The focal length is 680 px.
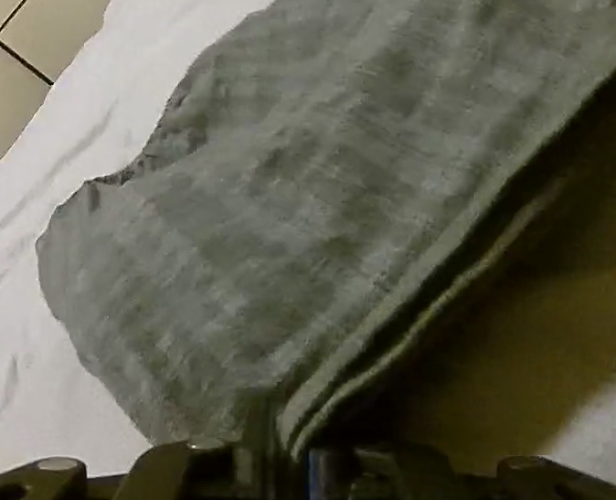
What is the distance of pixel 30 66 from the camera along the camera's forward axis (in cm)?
216.2

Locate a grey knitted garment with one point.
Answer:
(379, 143)

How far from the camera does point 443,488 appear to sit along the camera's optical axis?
84 millimetres

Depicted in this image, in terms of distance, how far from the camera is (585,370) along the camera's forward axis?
0.13 metres

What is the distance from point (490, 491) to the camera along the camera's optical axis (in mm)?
84

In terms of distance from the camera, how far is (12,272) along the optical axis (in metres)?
0.60

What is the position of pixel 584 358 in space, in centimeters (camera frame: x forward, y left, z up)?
(13.1, -5.7, -2.2)

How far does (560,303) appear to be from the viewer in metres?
0.14

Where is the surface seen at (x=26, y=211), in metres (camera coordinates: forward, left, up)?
(0.687, 0.301, 0.041)

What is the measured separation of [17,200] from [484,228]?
2.293 feet

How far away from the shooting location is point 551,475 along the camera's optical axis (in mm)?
85

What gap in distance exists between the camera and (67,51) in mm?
2218
